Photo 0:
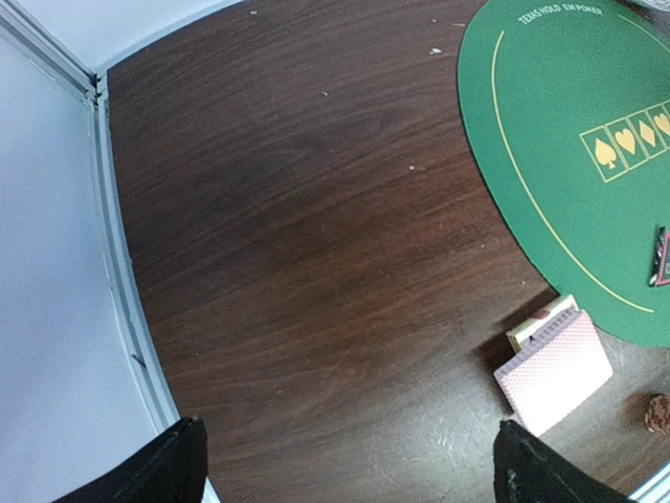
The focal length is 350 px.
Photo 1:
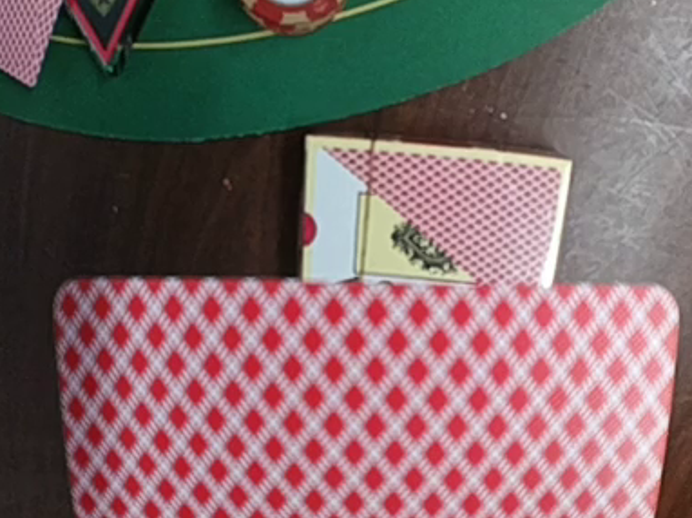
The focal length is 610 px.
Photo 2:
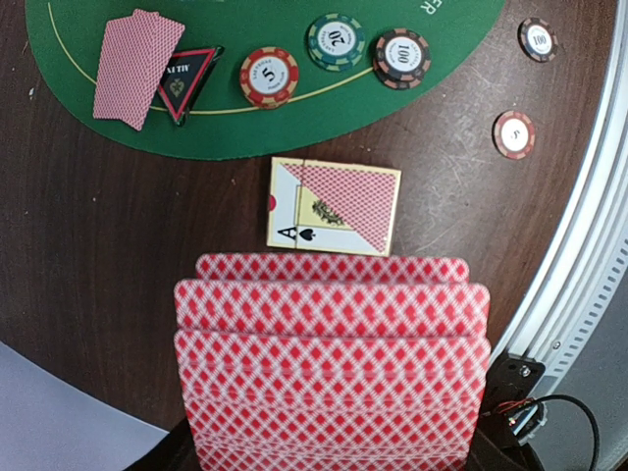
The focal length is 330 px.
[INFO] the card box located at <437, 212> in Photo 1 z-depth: 205 millimeters
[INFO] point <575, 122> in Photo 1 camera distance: 210 millimeters
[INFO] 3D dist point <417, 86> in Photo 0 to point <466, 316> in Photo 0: 219 millimeters
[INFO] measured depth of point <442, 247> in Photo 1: 208 millimeters
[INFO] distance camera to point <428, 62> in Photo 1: 207 millimeters
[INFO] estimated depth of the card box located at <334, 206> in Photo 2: 230 millimeters
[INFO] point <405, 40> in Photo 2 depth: 198 millimeters
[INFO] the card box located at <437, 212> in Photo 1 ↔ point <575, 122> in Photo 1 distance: 64 millimeters
